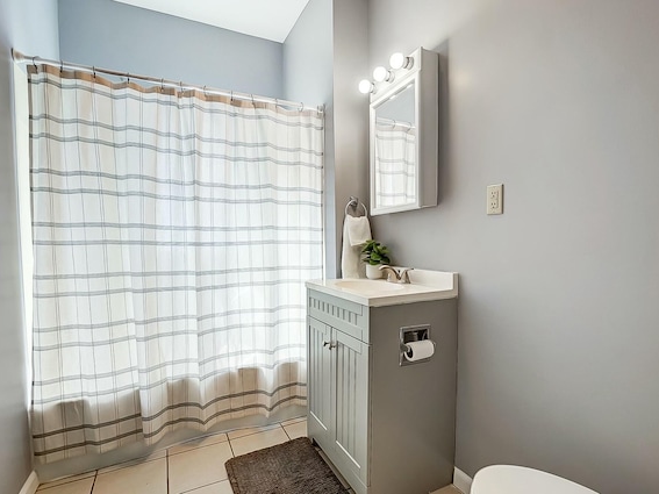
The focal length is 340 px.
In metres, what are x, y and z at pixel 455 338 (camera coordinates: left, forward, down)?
(-0.58, 1.55, 0.42)

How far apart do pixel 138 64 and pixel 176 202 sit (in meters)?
1.37

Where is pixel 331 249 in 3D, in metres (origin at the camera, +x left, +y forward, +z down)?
(-0.02, 2.16, 0.01)

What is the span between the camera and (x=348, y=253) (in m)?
2.04

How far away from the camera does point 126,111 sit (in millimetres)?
1735

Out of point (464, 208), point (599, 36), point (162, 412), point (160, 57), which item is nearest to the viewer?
point (599, 36)

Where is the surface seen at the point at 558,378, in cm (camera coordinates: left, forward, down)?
(-80, 117, 46)

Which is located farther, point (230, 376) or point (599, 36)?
point (230, 376)

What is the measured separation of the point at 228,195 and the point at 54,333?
1.07m

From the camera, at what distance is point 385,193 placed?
1927mm

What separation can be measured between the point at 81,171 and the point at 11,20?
0.68 meters

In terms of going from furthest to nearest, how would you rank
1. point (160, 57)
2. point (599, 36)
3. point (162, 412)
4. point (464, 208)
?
point (160, 57), point (162, 412), point (464, 208), point (599, 36)

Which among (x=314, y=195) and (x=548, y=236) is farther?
(x=314, y=195)

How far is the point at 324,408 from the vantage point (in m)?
1.74

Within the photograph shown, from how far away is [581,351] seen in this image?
1.10 m

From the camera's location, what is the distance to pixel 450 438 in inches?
61.5

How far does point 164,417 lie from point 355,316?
1.28m

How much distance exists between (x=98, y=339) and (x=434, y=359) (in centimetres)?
164

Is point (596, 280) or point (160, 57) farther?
point (160, 57)

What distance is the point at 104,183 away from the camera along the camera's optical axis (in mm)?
1698

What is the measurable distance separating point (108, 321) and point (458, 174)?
1.85 meters

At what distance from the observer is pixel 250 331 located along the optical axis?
2071 millimetres

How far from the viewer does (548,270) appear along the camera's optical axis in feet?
3.88
